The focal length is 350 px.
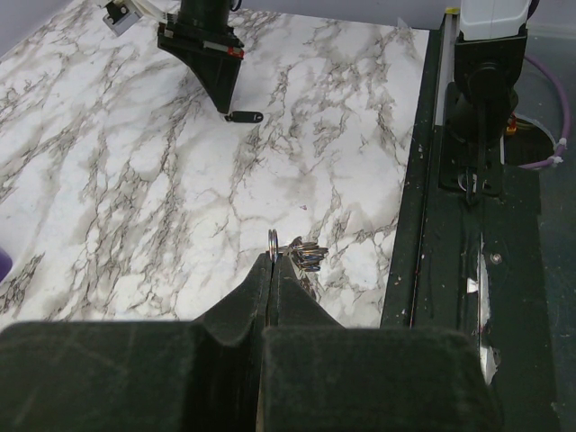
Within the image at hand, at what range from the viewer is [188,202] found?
1.397ft

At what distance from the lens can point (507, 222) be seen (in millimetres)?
390

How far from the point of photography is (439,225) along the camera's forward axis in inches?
15.64

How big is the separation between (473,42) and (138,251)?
1.342 ft

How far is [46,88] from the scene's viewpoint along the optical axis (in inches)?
22.05

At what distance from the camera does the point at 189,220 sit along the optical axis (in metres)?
0.412

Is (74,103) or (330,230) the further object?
(74,103)

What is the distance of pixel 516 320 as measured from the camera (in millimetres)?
333

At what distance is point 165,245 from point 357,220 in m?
0.220

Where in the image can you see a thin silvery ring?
(272, 239)

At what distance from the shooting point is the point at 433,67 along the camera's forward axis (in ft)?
1.802

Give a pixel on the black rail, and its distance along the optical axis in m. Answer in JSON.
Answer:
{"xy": [450, 207], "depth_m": 0.408}

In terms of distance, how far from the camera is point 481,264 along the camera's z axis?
36.8 cm

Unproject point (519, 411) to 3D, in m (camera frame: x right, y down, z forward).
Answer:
(0.193, 0.161, 0.293)

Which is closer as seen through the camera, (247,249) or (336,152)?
(247,249)

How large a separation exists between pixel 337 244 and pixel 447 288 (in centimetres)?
12.0

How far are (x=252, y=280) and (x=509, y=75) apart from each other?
0.372 meters

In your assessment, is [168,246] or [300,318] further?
[168,246]

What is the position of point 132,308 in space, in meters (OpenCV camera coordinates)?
(-0.161, 0.090, 0.358)
